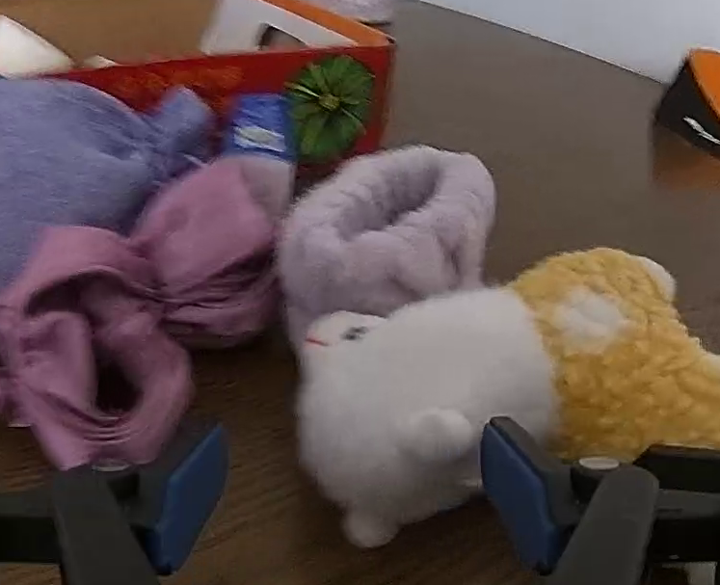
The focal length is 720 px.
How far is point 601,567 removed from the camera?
7.2cm

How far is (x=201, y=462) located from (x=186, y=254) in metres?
0.117

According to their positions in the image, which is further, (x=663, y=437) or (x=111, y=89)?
(x=111, y=89)

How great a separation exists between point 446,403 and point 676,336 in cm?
6.7

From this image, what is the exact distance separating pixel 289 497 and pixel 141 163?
138 mm

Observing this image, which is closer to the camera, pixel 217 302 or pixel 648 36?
pixel 217 302

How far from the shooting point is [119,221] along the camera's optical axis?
244mm

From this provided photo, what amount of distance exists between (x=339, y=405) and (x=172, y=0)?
1.418ft

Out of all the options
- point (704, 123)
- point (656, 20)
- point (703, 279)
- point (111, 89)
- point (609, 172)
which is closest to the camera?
point (111, 89)

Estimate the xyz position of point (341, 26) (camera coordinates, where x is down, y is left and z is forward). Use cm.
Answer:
(-14.9, 1.0, 38.7)

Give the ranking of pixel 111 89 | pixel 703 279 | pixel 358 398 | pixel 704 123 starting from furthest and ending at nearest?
pixel 704 123 → pixel 703 279 → pixel 111 89 → pixel 358 398

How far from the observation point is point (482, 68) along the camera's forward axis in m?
0.606

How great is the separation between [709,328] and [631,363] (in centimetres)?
13.9

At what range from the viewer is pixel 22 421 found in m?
0.194

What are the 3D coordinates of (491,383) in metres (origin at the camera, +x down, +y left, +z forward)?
(0.021, -0.030, 0.165)

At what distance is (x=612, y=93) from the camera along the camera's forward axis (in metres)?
0.598

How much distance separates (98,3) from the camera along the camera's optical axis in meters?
0.462

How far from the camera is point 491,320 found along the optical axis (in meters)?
0.179

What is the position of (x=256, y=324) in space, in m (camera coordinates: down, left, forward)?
(0.010, 0.034, 0.234)

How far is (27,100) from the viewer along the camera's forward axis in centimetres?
21.9

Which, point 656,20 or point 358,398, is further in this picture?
point 656,20

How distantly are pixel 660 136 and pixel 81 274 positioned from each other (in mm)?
458

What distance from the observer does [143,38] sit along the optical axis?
494mm
